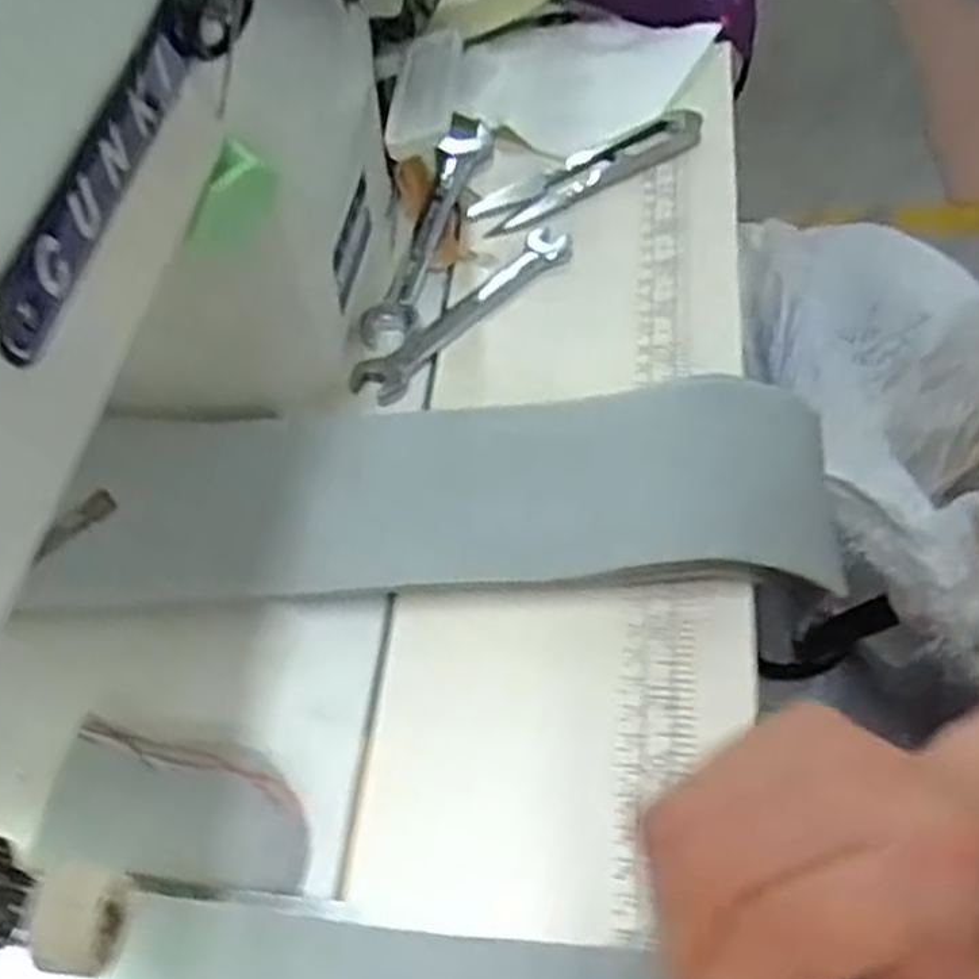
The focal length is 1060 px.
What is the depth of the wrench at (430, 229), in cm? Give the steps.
Edges: (478, 120), (374, 350)
Actual size parallel to the image plane ≈ 11.2 cm
Size in pixels = sqrt((478 - 374)^2 + (350 - 120)^2) = 252 px
Depth = focal length * actual size / size in pixels = 1060 * 11.2 / 252 = 47.1 cm
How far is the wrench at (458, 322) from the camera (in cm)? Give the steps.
Edges: (355, 393), (567, 234)
Actual size parallel to the image plane ≈ 11.0 cm
Size in pixels = sqrt((567 - 355)^2 + (393 - 234)^2) = 265 px
Depth = focal length * actual size / size in pixels = 1060 * 11.0 / 265 = 44.0 cm
